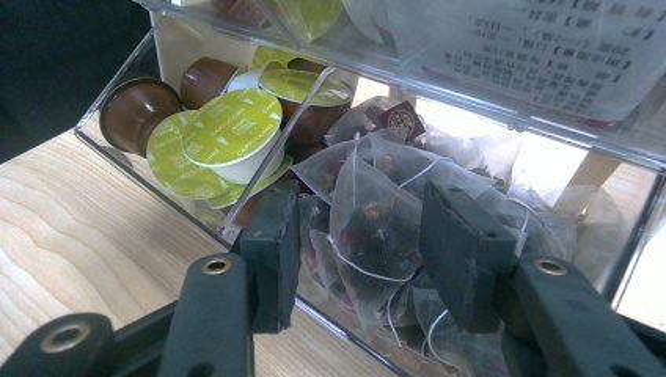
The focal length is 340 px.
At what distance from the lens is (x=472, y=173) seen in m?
0.148

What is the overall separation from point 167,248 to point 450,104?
0.670 feet

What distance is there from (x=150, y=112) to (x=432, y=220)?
0.184 m

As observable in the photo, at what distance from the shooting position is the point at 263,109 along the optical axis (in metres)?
0.171

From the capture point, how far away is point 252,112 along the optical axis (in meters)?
0.171

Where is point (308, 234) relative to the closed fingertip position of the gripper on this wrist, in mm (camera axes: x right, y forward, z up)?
(-20, 50, -16)

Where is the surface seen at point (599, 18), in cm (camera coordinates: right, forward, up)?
(5.2, 6.6, 3.3)

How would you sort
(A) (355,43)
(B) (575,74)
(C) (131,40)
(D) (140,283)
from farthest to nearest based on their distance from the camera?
(C) (131,40)
(D) (140,283)
(A) (355,43)
(B) (575,74)

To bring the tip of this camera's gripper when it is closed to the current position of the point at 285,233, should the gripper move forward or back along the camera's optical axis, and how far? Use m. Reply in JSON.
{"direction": "back", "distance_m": 0.036}

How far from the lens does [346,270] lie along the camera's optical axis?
14.0cm

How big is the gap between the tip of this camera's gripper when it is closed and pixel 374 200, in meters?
0.040

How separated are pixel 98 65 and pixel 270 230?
1.072 m

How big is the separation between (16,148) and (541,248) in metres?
1.145

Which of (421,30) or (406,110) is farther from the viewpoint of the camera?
(406,110)

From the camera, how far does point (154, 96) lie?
0.687ft

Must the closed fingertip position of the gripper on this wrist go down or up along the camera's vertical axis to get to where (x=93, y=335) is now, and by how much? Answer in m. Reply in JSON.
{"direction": "down", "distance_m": 0.016}

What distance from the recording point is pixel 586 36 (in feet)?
0.230

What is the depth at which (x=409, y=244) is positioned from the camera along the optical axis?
142 mm

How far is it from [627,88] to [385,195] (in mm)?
90

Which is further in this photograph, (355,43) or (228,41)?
(228,41)

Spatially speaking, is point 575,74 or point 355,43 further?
point 355,43

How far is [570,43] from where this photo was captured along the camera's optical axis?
73 mm

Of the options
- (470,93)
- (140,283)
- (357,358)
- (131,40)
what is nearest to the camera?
(470,93)

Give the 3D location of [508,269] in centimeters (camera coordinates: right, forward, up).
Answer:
(3.7, 7.2, -1.7)

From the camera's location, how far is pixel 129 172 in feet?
0.563

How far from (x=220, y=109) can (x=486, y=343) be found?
160mm

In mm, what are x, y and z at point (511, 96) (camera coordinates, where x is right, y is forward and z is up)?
(52, 98, 26)
